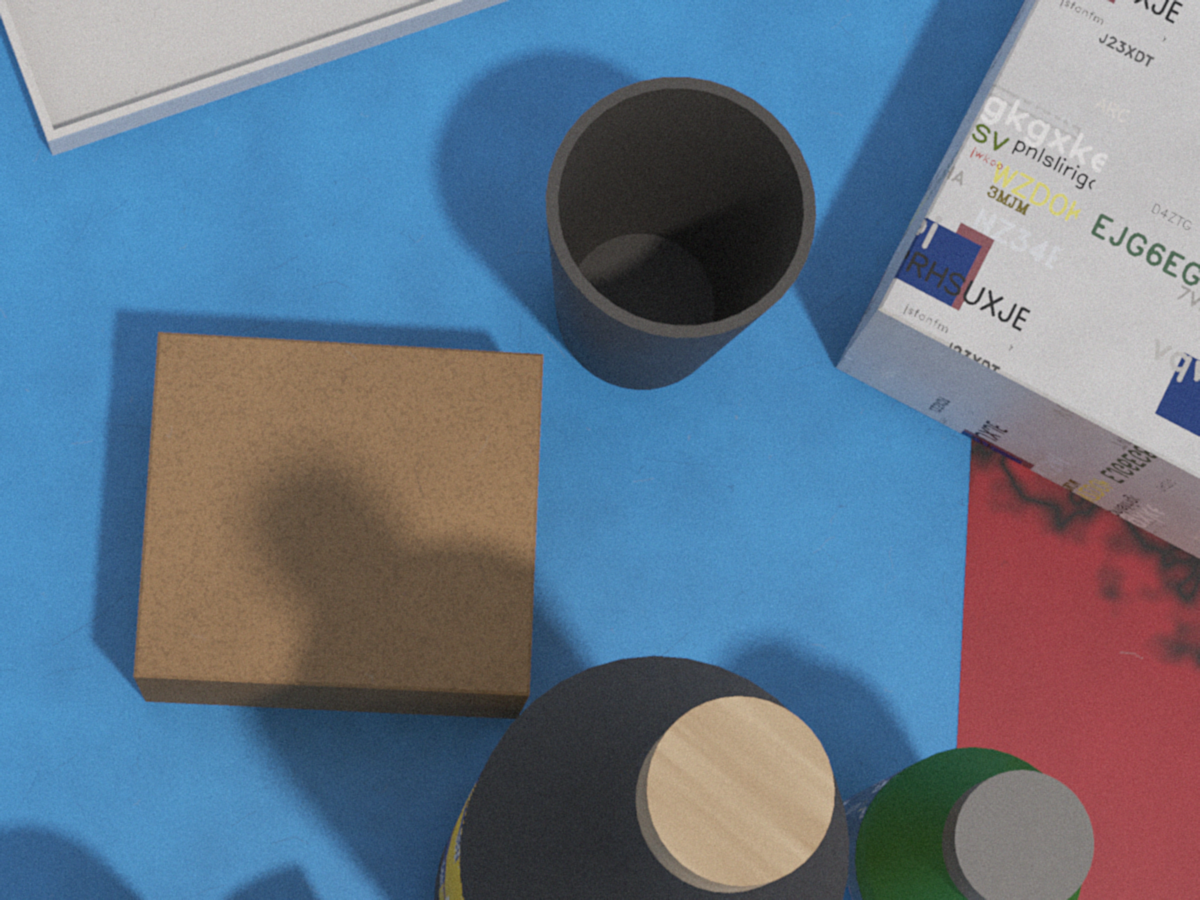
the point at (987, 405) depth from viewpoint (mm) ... 747
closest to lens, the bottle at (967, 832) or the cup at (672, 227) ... bottle
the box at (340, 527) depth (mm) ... 710
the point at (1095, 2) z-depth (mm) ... 743
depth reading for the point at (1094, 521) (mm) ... 779
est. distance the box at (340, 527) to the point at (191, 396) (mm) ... 50
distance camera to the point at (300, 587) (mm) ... 705
